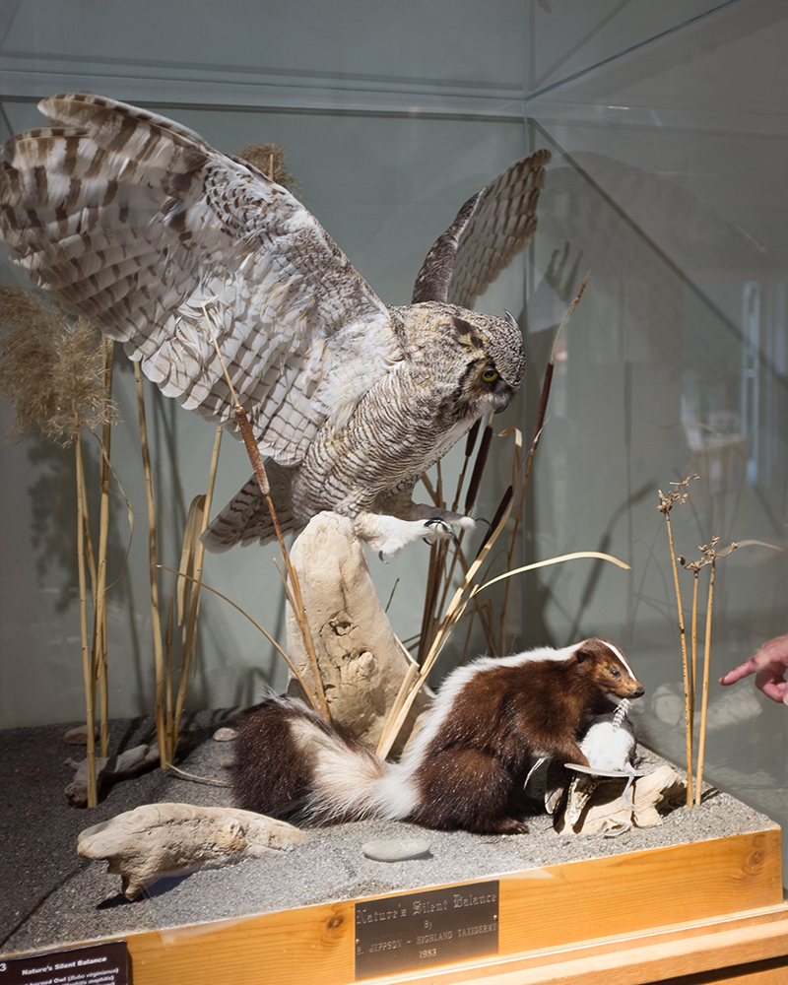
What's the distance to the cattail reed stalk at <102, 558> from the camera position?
1.59 m
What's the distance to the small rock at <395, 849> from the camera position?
1.47 m
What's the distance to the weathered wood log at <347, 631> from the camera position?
1.63 m
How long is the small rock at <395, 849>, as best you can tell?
0.08 m
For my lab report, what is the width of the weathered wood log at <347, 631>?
0.14 m
